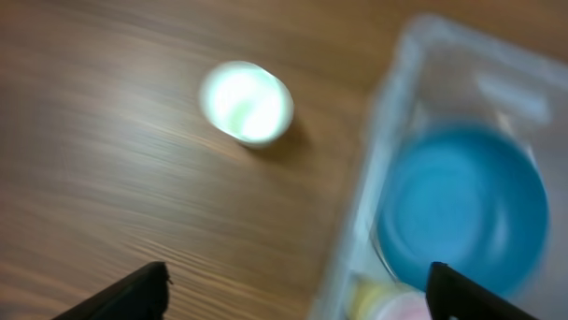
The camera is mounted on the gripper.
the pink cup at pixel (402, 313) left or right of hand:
right
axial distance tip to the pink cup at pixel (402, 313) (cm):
10
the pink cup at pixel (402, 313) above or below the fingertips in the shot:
below
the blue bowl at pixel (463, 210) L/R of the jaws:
right
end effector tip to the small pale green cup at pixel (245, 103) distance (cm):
24
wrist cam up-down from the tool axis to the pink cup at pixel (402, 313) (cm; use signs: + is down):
+14
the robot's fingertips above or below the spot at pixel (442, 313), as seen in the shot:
above
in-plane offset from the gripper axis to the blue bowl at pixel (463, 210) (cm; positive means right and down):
+20, +14
